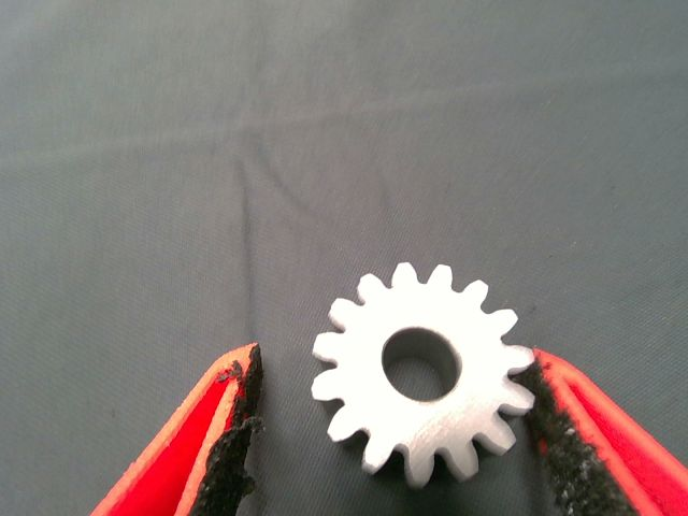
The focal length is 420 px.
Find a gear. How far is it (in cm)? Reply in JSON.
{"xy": [421, 429], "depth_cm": 7.6}
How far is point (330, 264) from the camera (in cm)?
12.1
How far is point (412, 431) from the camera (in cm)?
7.6
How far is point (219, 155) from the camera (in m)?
0.141
